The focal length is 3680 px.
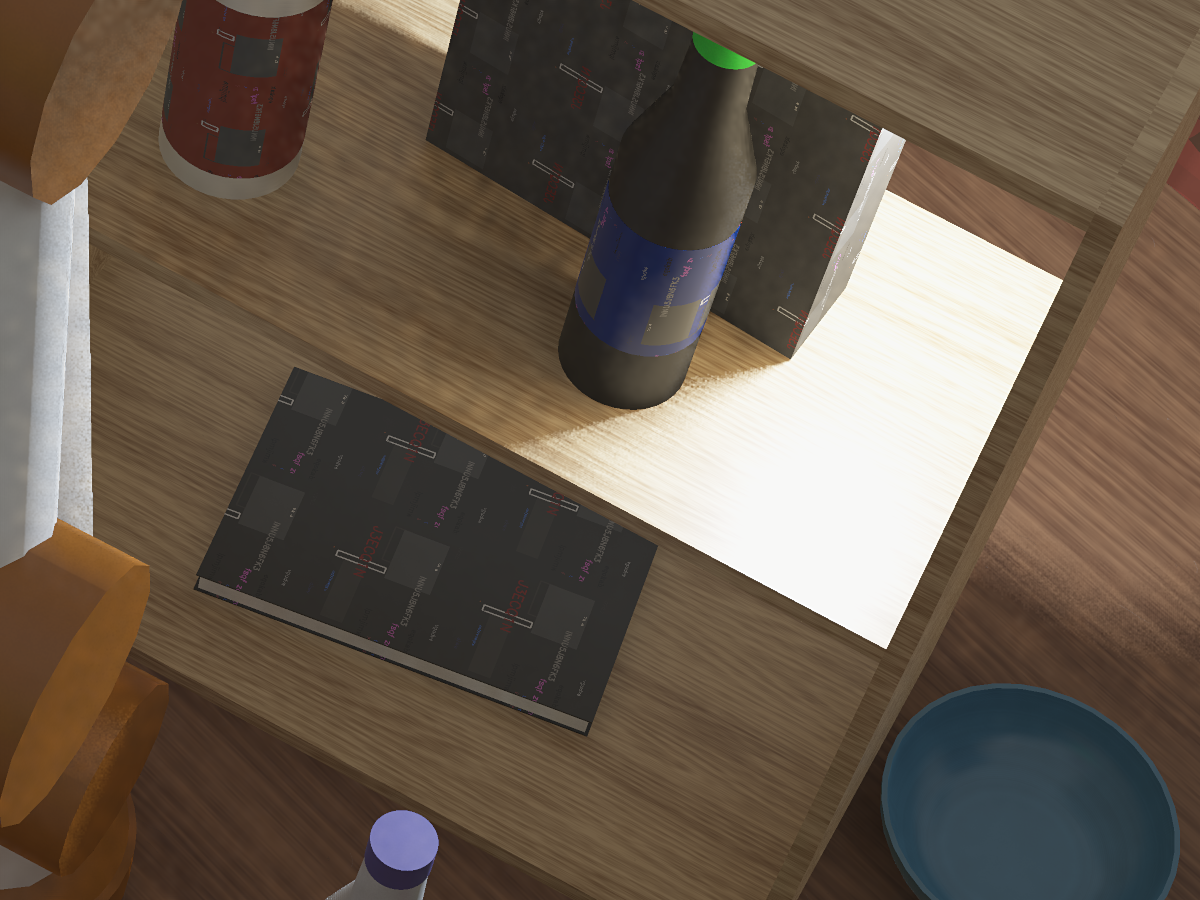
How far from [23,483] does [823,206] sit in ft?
1.658

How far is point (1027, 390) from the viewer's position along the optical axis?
144.9 cm

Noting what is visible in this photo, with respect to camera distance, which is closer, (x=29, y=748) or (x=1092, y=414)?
(x=29, y=748)

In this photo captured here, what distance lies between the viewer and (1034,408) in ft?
4.829

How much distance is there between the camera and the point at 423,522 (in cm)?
194.9

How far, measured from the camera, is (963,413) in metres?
1.692

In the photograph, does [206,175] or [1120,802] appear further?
[1120,802]

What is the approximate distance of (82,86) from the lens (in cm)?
114.3

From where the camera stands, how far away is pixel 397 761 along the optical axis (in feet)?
6.155

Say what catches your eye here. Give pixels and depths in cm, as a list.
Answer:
- bottle (663,235): 155.7 cm
- bowl (1026,802): 194.7 cm

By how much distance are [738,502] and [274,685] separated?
1.162 feet

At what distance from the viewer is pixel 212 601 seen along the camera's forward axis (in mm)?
1911

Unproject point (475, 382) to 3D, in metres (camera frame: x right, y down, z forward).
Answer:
(-0.056, -0.030, 1.646)

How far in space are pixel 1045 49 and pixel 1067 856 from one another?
2.103ft

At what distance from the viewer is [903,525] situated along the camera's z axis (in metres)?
1.647

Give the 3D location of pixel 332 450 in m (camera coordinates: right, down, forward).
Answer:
(-0.143, 0.000, 1.965)

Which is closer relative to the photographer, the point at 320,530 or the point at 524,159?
the point at 524,159

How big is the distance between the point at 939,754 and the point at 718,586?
0.493 ft
